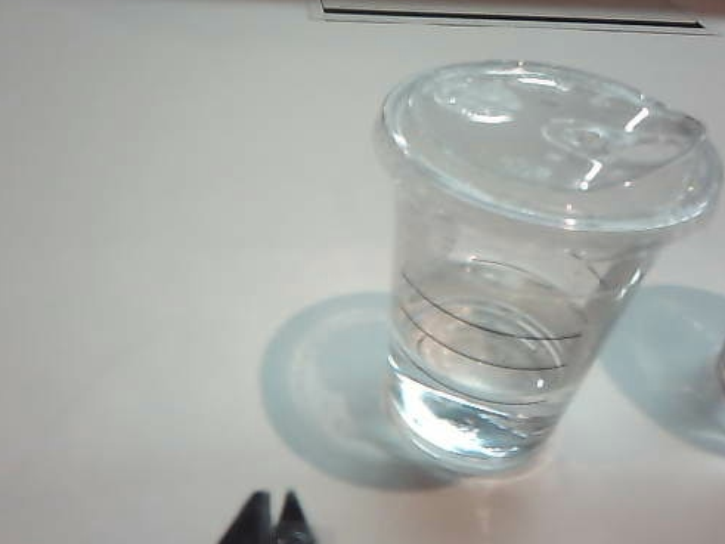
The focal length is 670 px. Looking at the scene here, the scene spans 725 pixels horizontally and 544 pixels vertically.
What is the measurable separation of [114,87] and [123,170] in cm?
11.1

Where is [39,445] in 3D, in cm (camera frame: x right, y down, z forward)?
(-11.6, 6.2, 24.0)

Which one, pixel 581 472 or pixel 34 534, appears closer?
pixel 34 534

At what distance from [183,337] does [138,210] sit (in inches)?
3.91

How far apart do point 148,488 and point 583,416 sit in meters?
0.17

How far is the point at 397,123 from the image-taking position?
0.19 meters

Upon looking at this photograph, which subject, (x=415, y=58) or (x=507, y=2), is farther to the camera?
(x=507, y=2)

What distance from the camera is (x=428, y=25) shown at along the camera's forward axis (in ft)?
1.99

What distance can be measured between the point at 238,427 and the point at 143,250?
4.67 inches

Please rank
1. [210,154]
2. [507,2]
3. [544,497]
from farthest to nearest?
[507,2], [210,154], [544,497]

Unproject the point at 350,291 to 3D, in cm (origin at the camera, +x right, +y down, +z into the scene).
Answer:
(-0.6, 0.9, 31.8)

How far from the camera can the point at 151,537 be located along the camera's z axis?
0.716ft

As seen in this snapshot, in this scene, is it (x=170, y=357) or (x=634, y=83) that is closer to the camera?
(x=170, y=357)

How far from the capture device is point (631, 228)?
16.8 cm

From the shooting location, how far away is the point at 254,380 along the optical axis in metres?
0.27

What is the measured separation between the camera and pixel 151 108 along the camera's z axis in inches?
17.33

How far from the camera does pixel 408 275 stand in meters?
0.21

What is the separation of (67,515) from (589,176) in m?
0.19

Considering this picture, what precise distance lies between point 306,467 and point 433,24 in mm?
481

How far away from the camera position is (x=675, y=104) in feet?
1.71

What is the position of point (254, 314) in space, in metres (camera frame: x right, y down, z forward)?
(-0.049, 0.019, 0.300)

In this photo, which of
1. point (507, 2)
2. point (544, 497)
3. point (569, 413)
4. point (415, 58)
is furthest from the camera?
point (507, 2)

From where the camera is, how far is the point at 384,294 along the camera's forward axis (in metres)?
0.32
